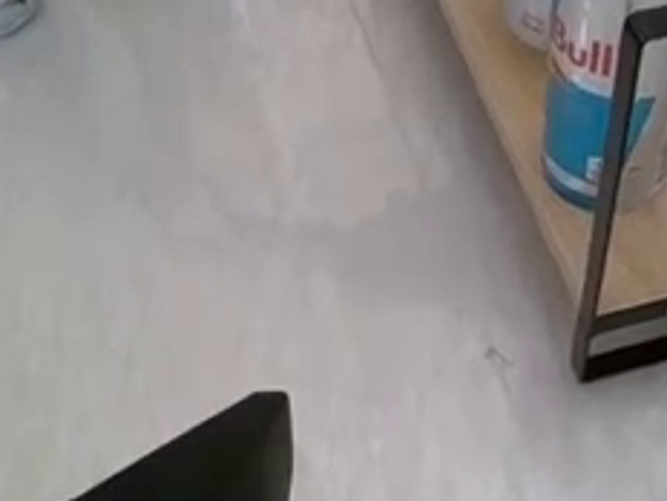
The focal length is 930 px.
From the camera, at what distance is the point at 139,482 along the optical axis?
3.20 inches

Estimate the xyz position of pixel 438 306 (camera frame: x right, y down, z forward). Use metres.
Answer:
(0.047, 0.024, 0.402)

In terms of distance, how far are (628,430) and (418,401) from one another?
8.4 centimetres

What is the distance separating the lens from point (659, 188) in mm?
358

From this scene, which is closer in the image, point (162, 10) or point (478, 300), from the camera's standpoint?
point (478, 300)

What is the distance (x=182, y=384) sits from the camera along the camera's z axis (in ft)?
1.294

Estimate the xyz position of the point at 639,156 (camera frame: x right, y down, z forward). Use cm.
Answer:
(11.2, -3.4, 33.1)

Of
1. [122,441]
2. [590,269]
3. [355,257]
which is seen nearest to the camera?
[590,269]

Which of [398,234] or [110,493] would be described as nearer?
[110,493]

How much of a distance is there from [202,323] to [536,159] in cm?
15.9

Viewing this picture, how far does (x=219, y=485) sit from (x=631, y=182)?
292 mm

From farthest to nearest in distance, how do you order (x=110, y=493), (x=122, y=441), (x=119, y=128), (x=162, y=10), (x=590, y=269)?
(x=162, y=10) → (x=119, y=128) → (x=122, y=441) → (x=590, y=269) → (x=110, y=493)

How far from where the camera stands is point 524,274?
40.6 cm

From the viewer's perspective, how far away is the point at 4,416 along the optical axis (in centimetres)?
39.6

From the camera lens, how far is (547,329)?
0.388 metres

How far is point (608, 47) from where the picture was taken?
0.976ft

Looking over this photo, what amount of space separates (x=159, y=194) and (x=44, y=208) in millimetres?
55

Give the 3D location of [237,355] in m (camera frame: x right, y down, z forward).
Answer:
(-0.039, 0.045, 0.400)

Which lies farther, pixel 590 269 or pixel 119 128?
pixel 119 128

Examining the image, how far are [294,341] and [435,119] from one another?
0.472 ft

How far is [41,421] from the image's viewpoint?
0.392m

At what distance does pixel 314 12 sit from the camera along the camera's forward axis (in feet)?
1.748

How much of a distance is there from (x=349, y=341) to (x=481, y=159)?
0.119 metres
